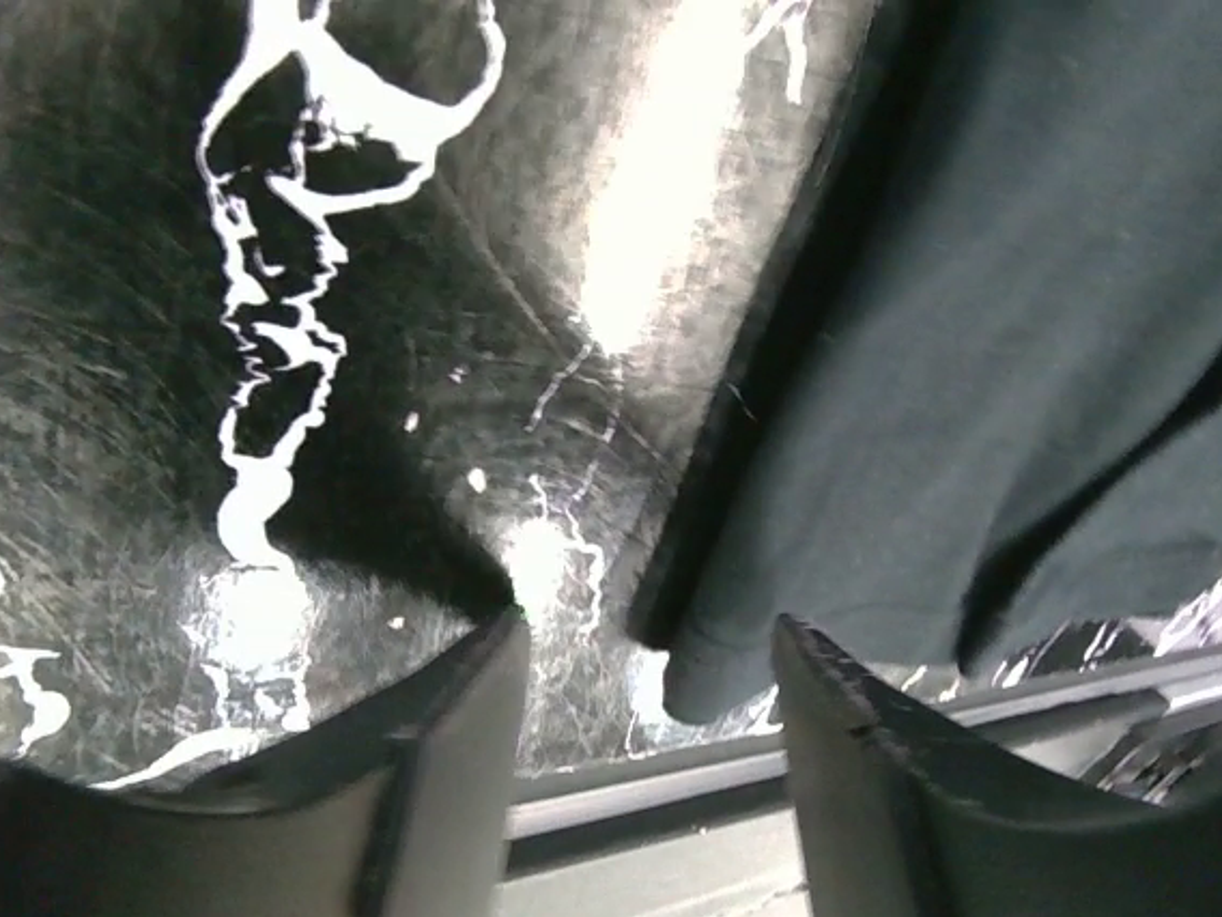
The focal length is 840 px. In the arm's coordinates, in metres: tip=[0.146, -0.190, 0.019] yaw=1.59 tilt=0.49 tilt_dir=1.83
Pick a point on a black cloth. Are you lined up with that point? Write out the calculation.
Black cloth: at (1072, 388)
Going straight down, the gripper lands at: (619, 583)
Error right in the image ≈ 0.110 m
Error up in the image ≈ 0.013 m
Image right, in the arm's axes = (cos(yaw), sin(yaw)) = (cos(1.59), sin(1.59)) = (-0.019, 1.000)
Image up, in the arm's axes = (-sin(yaw), cos(yaw)) = (-1.000, -0.019)
Move = error right · image right + error up · image up = 0.110 · (-0.019, 1.000) + 0.013 · (-1.000, -0.019) = (-0.015, 0.110) m
Goal = tip + move = (0.146, -0.190) + (-0.015, 0.110) = (0.131, -0.080) m
Length of the move = √((-0.015)² + 0.110²) = 0.111 m
Lined up (within 0.02 m)? 0.111 ≥ 0.02, so no
